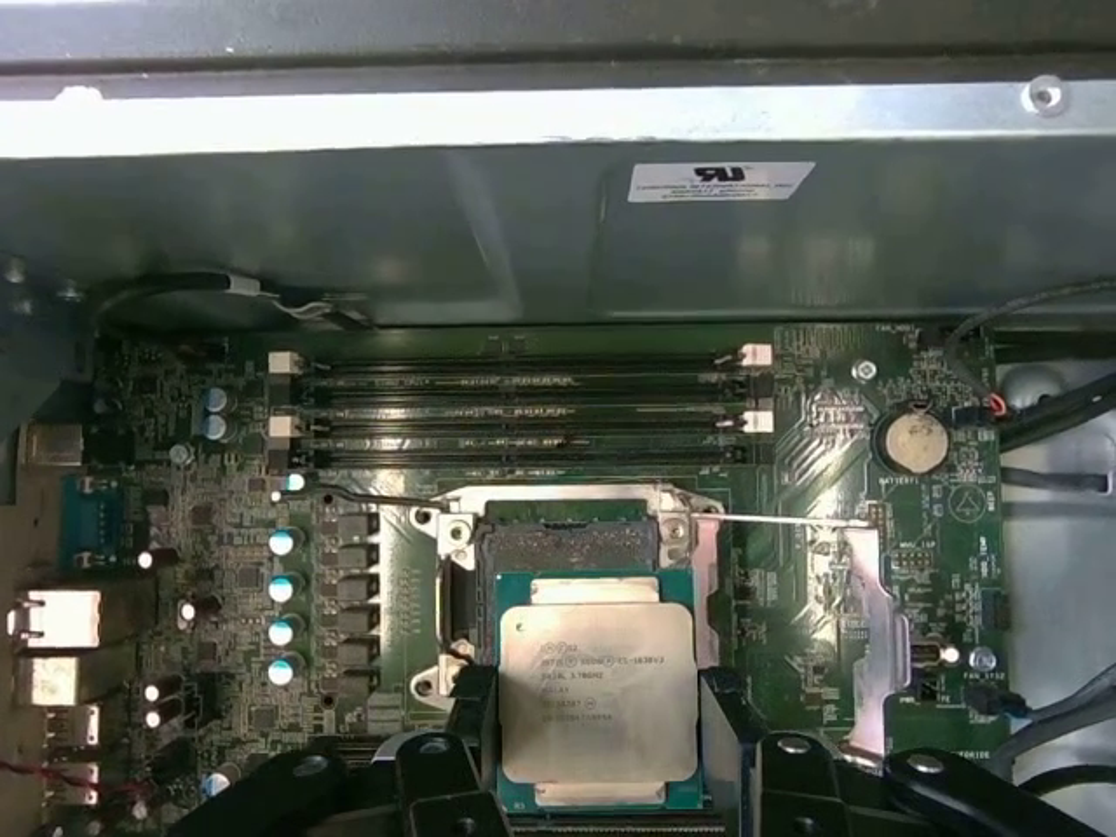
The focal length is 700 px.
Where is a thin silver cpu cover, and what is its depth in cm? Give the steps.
Position in the image: (598, 679)
Edges: (598, 605), (598, 782)
Size in the image = 782 - 605 = 177 px
True size ≈ 3.8 cm
Distance from the camera = focal length · true size / size in the image = 700 · 3.8 / 177 = 15.0 cm
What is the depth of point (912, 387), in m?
0.228
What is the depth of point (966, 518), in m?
0.225
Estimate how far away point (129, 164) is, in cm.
8.7
